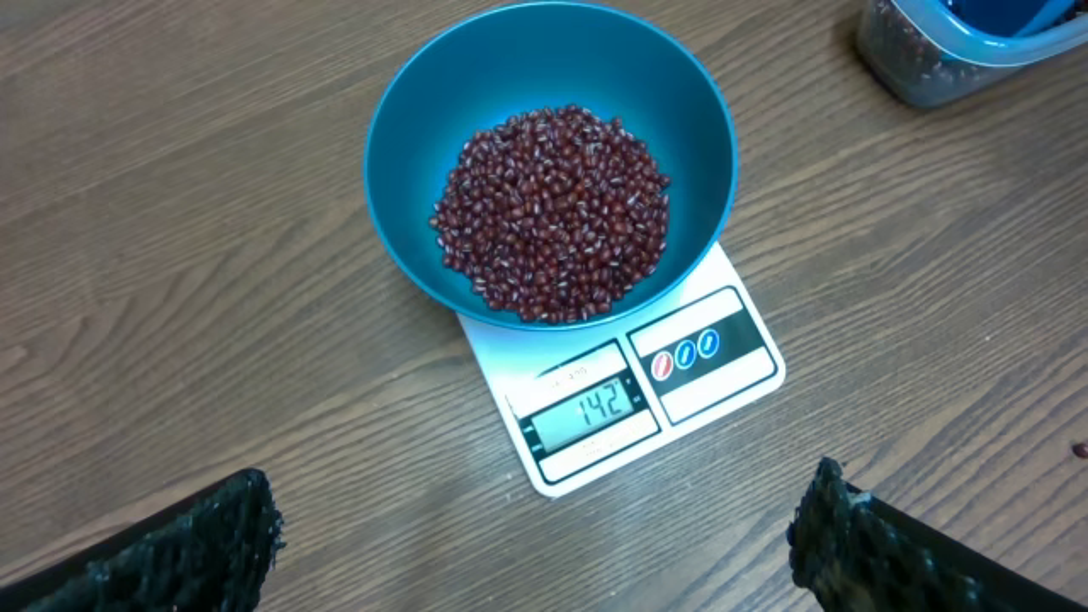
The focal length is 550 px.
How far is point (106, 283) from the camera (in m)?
0.345
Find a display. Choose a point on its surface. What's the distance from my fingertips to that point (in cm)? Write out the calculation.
Where the fingertips would meet: at (540, 502), depth ≈ 9.5 cm
Display: at (599, 407), depth ≈ 29.6 cm
Forward = object depth − fingertip depth = 29.6 − 9.5 = 20.1 cm
Right of the fingertips ≈ 2.9 cm
Down from the fingertips ≈ 2.0 cm
Total distance = √(forward² + right² + down²) = √(20.1² + 2.9² + 2.0²) = 20.4 cm
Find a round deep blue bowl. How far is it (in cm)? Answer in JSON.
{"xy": [541, 53], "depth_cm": 29.2}
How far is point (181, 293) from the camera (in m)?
0.341
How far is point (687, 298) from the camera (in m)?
0.309
